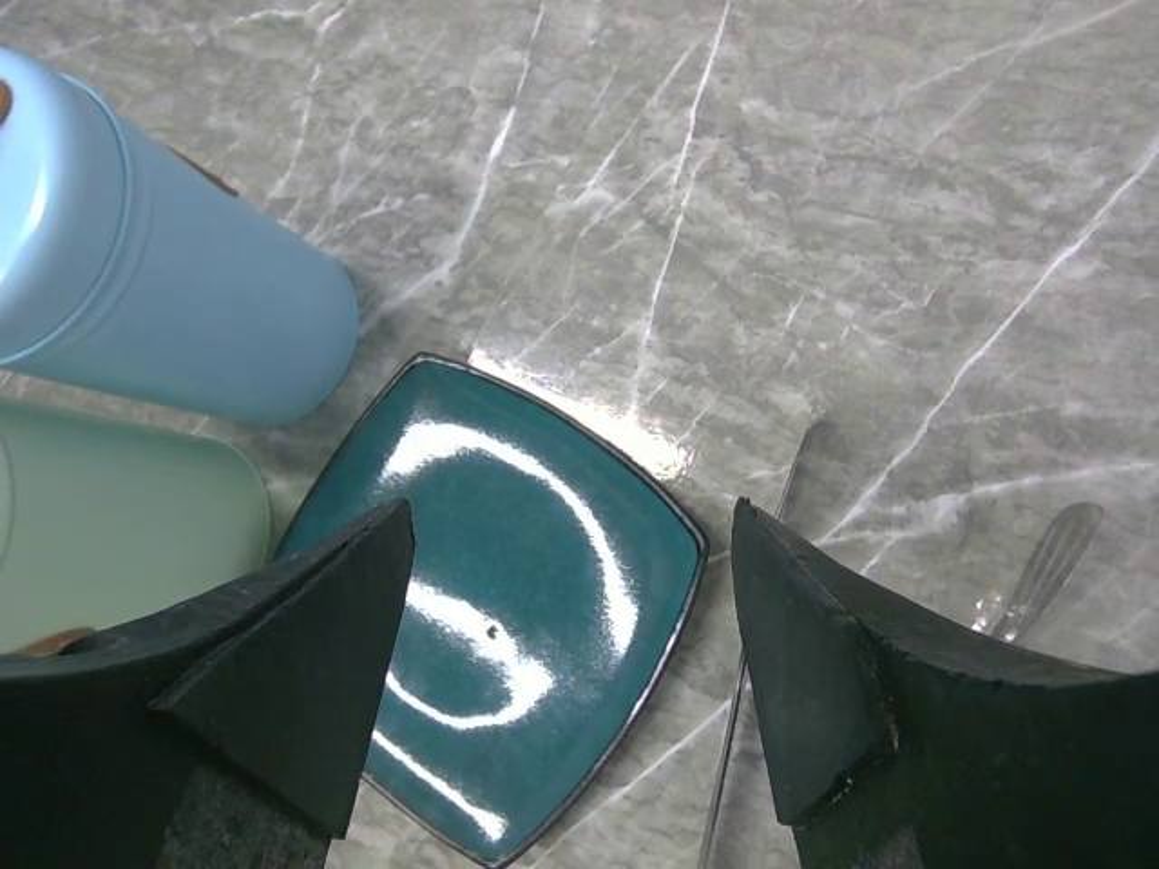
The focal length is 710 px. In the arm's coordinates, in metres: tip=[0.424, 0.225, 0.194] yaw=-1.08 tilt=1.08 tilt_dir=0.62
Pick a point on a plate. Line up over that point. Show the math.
Plate: at (507, 598)
Spot straight below the gripper: (677, 544)
Gap right in the image ≈ -0.077 m
Gap up in the image ≈ -0.023 m
Image right, in the arm's axes = (cos(yaw), sin(yaw)) = (cos(-1.08), sin(-1.08)) = (0.471, -0.882)
Image up, in the arm's axes = (-sin(yaw), cos(yaw)) = (0.882, 0.471)
Move = gap right * image right + gap up * image up = -0.077 * (0.471, -0.882) + (-0.023) * (0.882, 0.471) = (-0.057, 0.057) m
Target = tip + move = (0.424, 0.225) + (-0.057, 0.057) = (0.367, 0.282) m
Distance to move = sqrt((-0.057)^2 + 0.057^2) = 0.081 m
Lined up already (within 0.02 m)? 0.081 >= 0.02, so no
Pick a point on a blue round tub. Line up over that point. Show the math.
Blue round tub: at (145, 272)
Spot straight below the gripper: (677, 544)
Gap right in the image ≈ -0.173 m
Gap up in the image ≈ 0.094 m
Image right, in the arm's axes = (cos(yaw), sin(yaw)) = (cos(-1.08), sin(-1.08)) = (0.471, -0.882)
Image up, in the arm's axes = (-sin(yaw), cos(yaw)) = (0.882, 0.471)
Move = gap right * image right + gap up * image up = -0.173 * (0.471, -0.882) + 0.094 * (0.882, 0.471) = (0.001, 0.197) m
Target = tip + move = (0.424, 0.225) + (0.001, 0.197) = (0.425, 0.422) m
Distance to move = sqrt(0.001^2 + 0.197^2) = 0.197 m
Lined up already (within 0.02 m)? 0.197 >= 0.02, so no
